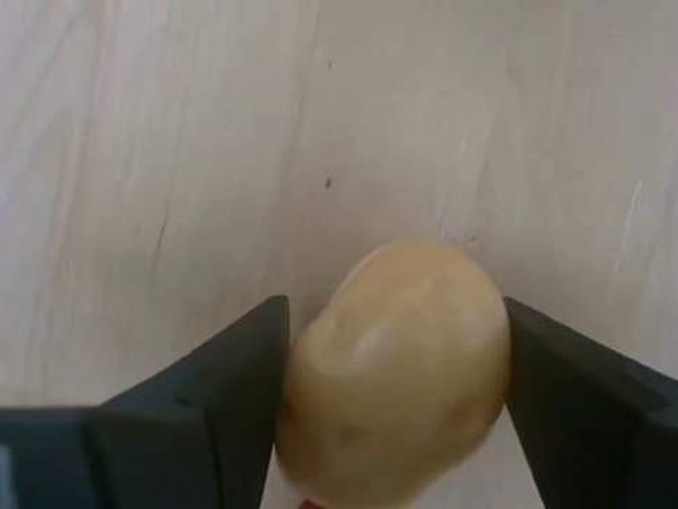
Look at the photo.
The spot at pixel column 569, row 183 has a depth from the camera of 11.0 centimetres.
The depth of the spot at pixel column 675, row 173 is 11.0 centimetres.
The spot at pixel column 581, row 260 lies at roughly 11.2 centimetres from the camera.
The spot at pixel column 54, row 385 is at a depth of 11.9 centimetres.
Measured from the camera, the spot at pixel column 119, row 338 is 11.8 centimetres away.
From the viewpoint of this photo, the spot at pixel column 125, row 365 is 11.8 centimetres away.
